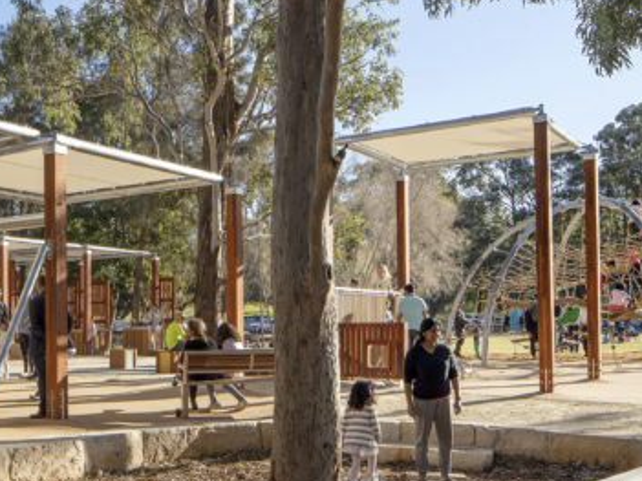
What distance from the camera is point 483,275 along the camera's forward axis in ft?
185

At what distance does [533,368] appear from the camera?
18584 millimetres

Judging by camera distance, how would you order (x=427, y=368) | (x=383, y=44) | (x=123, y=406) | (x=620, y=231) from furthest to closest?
(x=620, y=231) → (x=383, y=44) → (x=123, y=406) → (x=427, y=368)

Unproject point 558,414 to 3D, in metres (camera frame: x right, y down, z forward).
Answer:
(2.57, 1.89, 10.80)

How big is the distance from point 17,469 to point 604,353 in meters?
21.6

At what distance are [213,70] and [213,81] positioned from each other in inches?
14.7

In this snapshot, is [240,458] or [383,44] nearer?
[240,458]

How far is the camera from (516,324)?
160ft

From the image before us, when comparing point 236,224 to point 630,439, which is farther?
point 236,224

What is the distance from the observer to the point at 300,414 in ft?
18.3

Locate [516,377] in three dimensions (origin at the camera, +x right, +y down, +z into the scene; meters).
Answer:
(3.16, 2.23, 16.04)

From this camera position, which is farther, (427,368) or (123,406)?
(123,406)

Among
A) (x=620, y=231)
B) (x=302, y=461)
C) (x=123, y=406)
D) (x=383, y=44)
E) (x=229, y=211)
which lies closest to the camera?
(x=302, y=461)

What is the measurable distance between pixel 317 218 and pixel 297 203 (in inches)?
12.4

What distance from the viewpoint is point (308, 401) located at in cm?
556

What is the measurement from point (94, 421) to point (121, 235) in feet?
78.3

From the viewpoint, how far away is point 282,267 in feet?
18.4

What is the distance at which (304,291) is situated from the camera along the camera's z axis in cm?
554

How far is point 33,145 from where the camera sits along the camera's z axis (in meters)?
10.4

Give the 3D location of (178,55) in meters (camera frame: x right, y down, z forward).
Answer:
(-3.37, -4.37, 21.65)

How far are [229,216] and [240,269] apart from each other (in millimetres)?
805

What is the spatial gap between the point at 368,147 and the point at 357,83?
648cm

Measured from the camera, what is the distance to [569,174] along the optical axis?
63.5 meters
